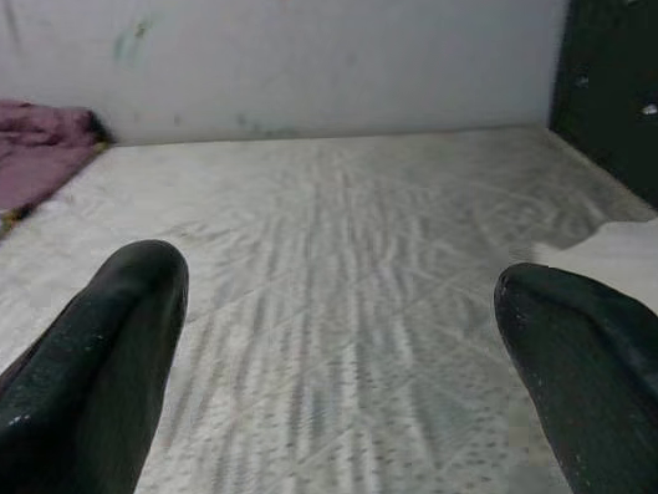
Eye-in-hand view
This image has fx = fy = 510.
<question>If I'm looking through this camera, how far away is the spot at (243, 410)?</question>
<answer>58.5 cm</answer>
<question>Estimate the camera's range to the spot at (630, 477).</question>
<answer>6.7 cm</answer>
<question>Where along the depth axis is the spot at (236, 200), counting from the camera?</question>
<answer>108.1 cm</answer>
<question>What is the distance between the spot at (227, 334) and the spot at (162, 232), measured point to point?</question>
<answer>35.9 cm</answer>
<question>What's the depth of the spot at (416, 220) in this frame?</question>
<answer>97.0 cm</answer>
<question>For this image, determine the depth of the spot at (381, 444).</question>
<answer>54.0 cm</answer>
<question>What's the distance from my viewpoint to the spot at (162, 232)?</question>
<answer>97.2 cm</answer>
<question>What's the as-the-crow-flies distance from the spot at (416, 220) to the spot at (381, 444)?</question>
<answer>51.4 cm</answer>
